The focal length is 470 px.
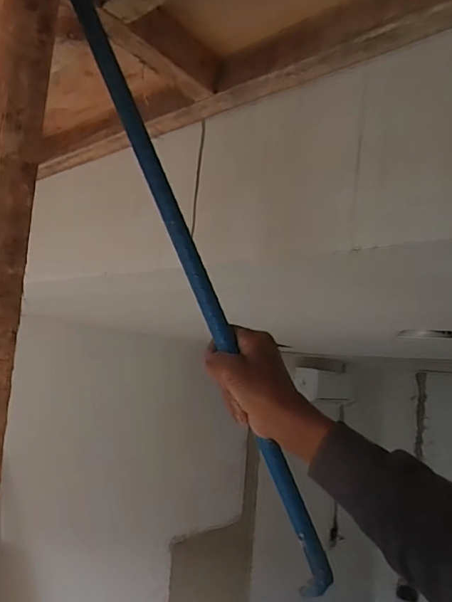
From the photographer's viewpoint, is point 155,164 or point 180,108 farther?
point 180,108

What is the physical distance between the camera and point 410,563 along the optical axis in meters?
0.35

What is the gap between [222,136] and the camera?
754 millimetres

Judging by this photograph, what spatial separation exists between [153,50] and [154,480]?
2.06 metres

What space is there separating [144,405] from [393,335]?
126.2 cm

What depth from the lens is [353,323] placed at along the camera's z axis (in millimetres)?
1681

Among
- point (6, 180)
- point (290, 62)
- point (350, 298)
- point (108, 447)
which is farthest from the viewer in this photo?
point (108, 447)

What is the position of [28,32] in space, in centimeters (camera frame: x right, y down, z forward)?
(-17.3, -23.4, 42.9)

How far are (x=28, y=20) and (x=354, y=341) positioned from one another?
1567 mm

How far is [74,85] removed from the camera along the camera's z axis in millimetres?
849

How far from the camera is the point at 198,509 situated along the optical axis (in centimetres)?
235.8

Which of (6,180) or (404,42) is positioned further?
(404,42)

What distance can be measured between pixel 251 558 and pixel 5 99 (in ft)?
8.99

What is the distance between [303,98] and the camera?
67.0 centimetres

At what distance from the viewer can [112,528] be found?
2.15 m

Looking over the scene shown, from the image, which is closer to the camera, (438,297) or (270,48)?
(270,48)

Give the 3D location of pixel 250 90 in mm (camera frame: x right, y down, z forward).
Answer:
(34, -295, 687)

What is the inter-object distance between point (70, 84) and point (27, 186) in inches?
20.78

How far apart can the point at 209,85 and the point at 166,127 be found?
5.07 inches

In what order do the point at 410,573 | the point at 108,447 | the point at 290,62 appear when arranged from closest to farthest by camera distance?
the point at 410,573, the point at 290,62, the point at 108,447

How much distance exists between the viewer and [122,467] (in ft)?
7.26

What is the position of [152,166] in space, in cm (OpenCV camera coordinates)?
(-7.5, -13.6, 49.3)

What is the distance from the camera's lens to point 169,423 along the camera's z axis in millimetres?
2309
